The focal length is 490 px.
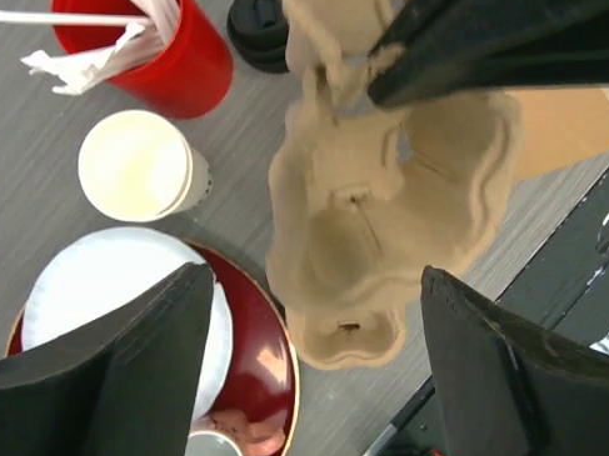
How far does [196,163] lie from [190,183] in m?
0.033

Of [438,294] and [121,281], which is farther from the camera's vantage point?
[121,281]

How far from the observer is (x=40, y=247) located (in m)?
0.535

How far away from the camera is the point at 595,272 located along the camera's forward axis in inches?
18.82

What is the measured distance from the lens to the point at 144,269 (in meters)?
0.493

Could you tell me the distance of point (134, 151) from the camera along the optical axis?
1.303 ft

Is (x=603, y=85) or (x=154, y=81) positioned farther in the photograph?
(x=154, y=81)

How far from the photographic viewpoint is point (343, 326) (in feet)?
1.555

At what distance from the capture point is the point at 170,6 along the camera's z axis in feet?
1.343

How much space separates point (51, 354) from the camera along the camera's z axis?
8.2 centimetres

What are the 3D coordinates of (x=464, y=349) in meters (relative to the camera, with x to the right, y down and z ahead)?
(0.034, 0.026, 0.103)

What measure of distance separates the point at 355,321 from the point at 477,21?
39.1 centimetres

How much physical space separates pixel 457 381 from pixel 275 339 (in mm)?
399

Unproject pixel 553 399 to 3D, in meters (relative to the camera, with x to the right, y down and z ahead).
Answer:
(0.033, 0.023, 0.064)

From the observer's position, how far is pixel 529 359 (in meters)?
0.076

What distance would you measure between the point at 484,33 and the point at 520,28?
1.1cm

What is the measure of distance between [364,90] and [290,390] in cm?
39.0

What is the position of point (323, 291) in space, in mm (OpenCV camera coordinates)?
(7, 24, 186)

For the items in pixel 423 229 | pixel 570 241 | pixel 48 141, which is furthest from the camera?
pixel 48 141

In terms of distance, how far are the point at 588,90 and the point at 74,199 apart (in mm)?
490

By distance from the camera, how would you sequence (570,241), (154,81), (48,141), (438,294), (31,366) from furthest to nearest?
(48,141) → (570,241) → (154,81) → (438,294) → (31,366)

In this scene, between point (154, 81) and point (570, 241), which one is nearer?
point (154, 81)

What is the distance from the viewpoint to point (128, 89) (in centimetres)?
40.9
